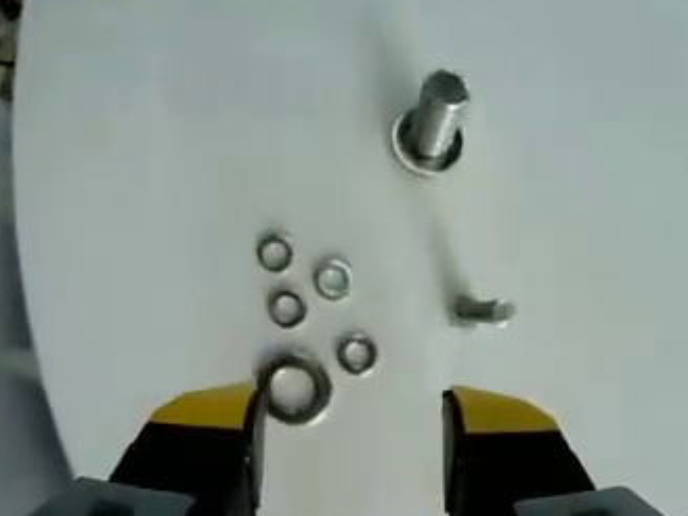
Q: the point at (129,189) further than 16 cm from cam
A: yes
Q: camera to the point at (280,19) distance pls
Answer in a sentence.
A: The camera is separated from the point at (280,19) by 23.9 cm.
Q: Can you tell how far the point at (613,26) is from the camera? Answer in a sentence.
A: The depth of the point at (613,26) is 23.4 cm.
